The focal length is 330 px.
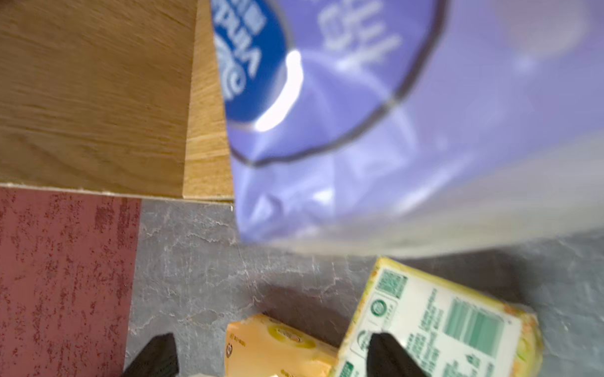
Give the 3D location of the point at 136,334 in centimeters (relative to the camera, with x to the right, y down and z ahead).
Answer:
(-27.0, 21.9, 53.0)

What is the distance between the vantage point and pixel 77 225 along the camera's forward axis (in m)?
0.541

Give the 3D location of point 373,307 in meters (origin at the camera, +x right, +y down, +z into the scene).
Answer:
(0.046, 0.074, 0.238)

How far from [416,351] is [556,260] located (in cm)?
9.7

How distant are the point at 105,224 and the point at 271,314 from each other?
40.1 cm

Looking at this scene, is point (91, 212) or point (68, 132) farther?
point (91, 212)

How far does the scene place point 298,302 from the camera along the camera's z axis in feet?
1.097

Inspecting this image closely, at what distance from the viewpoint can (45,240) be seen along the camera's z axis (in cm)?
50.4

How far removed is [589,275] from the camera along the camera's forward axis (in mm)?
210

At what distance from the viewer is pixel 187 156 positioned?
0.169 m

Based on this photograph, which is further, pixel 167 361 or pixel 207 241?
pixel 207 241

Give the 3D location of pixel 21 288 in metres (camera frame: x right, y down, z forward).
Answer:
(-0.434, 0.145, 0.481)

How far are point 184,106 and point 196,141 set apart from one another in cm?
2.0

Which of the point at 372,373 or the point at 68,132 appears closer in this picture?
the point at 372,373

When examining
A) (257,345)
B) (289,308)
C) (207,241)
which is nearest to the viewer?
(257,345)

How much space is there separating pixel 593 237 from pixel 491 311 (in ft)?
0.224

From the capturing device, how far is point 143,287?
53.1 cm

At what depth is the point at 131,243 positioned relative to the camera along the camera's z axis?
61.8cm

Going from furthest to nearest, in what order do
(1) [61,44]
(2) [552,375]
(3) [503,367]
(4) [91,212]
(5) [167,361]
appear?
1. (4) [91,212]
2. (2) [552,375]
3. (3) [503,367]
4. (1) [61,44]
5. (5) [167,361]

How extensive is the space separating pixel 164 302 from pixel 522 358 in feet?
1.444

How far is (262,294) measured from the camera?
0.366 m

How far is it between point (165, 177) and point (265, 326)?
194mm

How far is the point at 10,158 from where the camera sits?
113 mm
